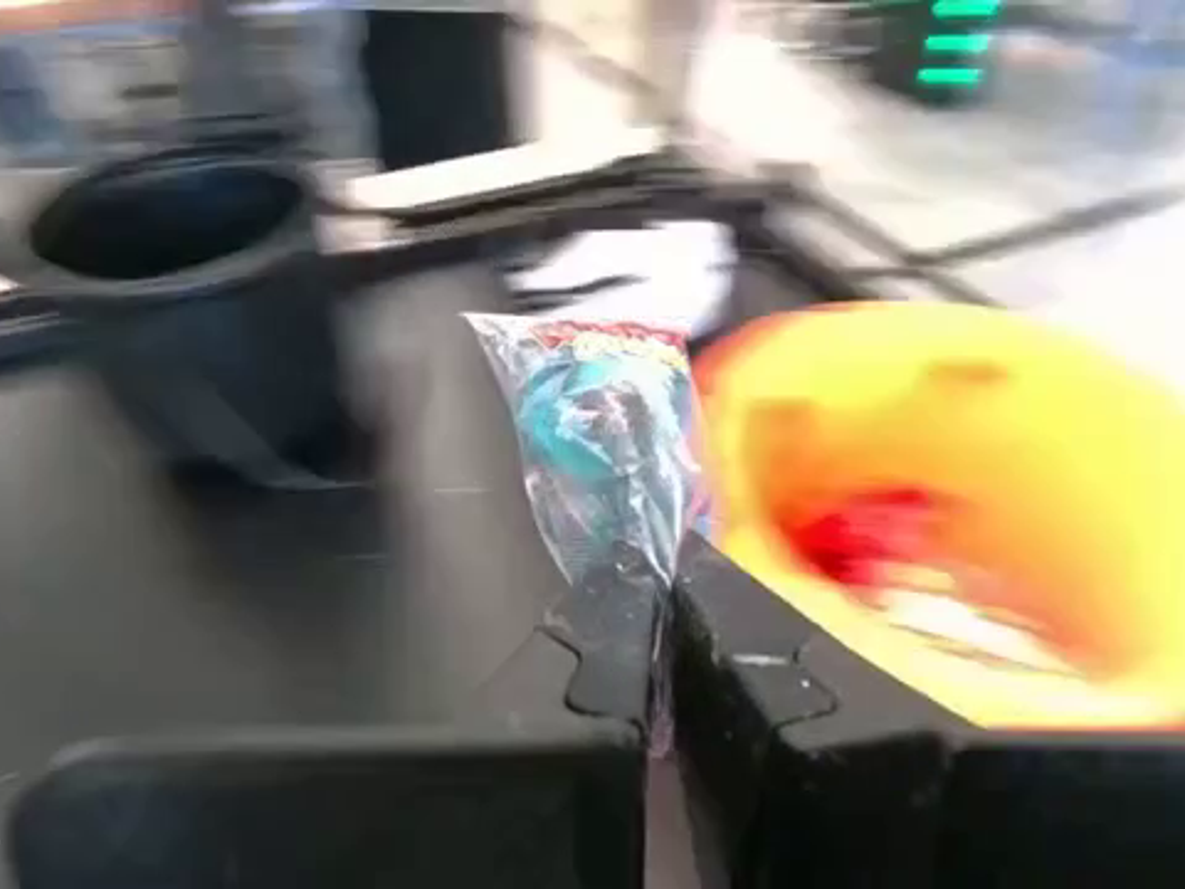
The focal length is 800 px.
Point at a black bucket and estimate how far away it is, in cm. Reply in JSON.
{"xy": [174, 250], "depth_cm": 47.9}
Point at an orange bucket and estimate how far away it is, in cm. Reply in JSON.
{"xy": [1080, 606], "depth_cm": 30.0}
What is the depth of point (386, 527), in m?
0.422
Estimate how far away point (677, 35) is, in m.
2.829
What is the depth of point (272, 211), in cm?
47.4
